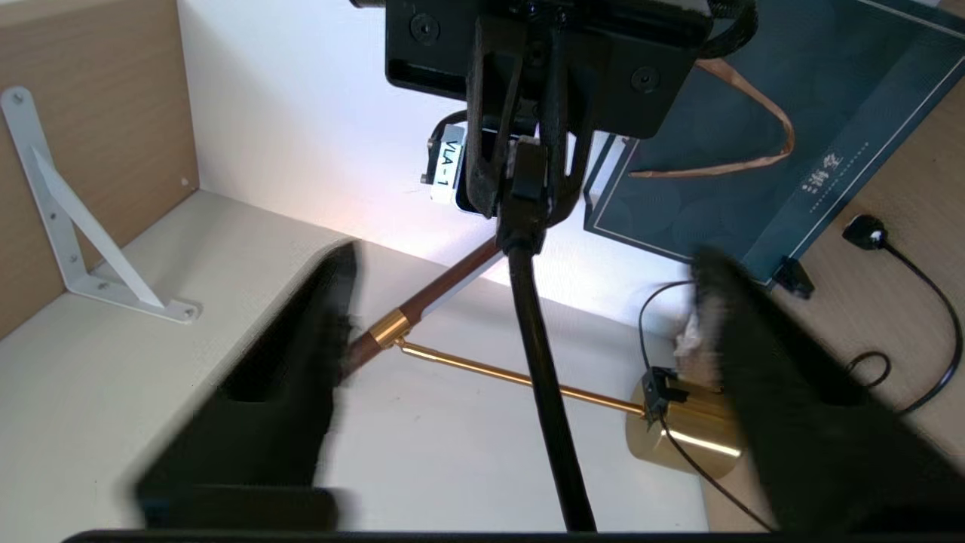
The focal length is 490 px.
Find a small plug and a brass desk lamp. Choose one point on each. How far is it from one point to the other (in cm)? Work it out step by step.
Small plug: pixel (867, 230), depth ~ 47.2 cm
Brass desk lamp: pixel (686, 430), depth ~ 57.0 cm
Offset across the image ~ 26.2 cm
Depth offset = 57.0 - 47.2 = 9.8 cm
Total distance = sqrt(offset across the image**2 + depth offset**2) = sqrt(26.2**2 + 9.8**2) = 28.0 cm
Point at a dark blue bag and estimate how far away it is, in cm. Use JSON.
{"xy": [754, 113], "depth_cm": 49.9}
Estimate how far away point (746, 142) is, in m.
0.52
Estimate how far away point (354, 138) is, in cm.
69.6
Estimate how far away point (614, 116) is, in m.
0.18
